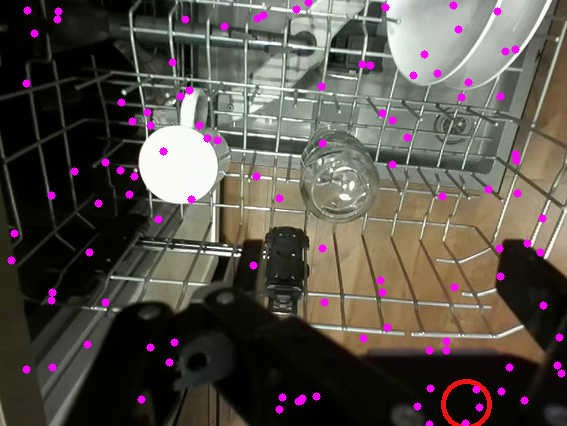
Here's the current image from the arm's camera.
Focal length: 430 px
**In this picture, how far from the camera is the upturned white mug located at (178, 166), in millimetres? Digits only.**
456

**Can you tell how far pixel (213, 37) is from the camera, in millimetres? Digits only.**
473

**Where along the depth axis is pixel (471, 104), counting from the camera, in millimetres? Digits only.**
519

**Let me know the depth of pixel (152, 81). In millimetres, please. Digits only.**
510

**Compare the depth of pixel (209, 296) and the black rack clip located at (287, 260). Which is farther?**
black rack clip located at (287, 260)

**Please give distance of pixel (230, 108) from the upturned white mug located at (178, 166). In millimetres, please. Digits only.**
134

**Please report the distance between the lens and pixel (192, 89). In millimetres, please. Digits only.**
464

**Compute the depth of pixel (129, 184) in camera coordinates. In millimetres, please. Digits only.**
589

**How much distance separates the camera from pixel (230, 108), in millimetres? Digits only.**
552

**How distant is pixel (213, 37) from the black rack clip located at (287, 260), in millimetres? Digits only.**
267

